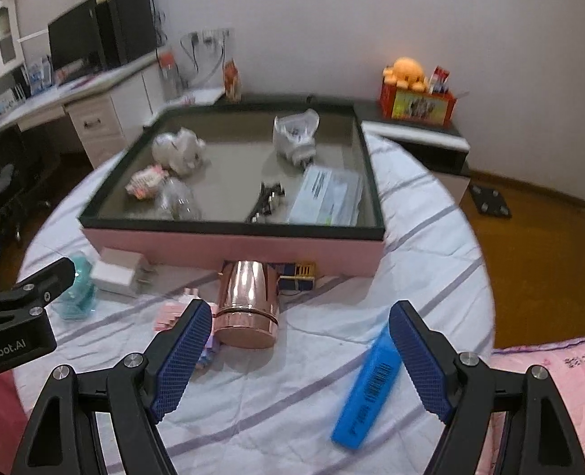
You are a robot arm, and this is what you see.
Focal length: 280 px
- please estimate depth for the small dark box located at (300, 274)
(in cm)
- 21.7 centimetres, roughly.
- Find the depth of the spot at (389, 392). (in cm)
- Roughly 15.8 centimetres.
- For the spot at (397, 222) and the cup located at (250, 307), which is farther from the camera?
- The spot at (397, 222) is farther.
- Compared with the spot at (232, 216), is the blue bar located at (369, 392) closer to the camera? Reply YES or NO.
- YES
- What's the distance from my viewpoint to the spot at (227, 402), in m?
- The camera is 0.165 metres from the spot at (227, 402).
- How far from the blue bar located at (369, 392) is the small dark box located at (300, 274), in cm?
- Roughly 10.5 centimetres in a straight line.
